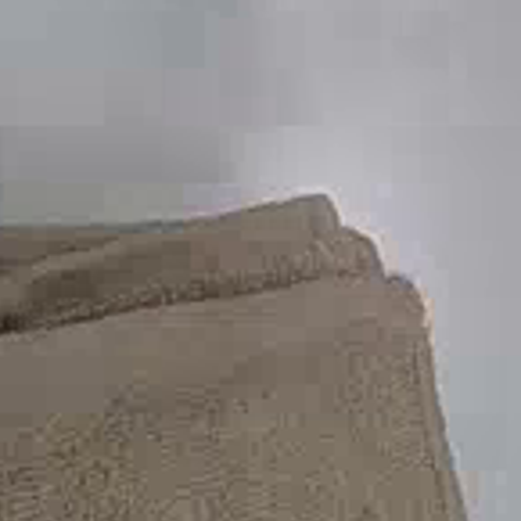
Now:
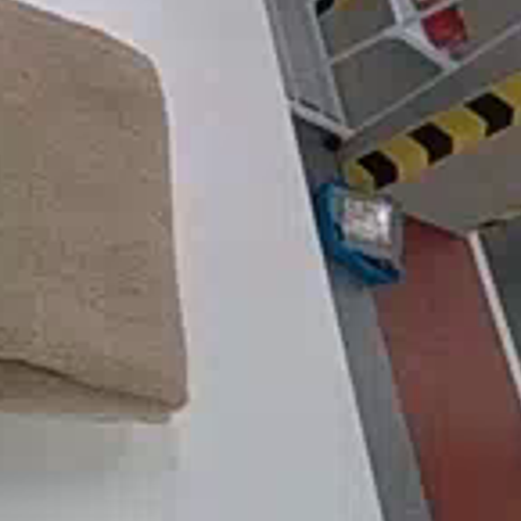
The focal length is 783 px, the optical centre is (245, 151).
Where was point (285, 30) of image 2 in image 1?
out of view
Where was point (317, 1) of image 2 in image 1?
out of view
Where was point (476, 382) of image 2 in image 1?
out of view
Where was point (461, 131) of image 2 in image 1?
out of view
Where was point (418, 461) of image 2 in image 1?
out of view
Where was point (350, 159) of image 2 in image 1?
out of view
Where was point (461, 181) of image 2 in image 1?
out of view
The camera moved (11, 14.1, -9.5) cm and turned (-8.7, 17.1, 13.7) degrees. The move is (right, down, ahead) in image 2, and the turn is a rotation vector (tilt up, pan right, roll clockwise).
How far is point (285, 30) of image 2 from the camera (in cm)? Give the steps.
Match in image 1: out of view, so can't triangulate
Depth by eye ≈ 237.7 cm
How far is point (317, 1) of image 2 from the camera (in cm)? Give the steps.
Match in image 1: out of view, so can't triangulate
Depth by eye ≈ 263.9 cm
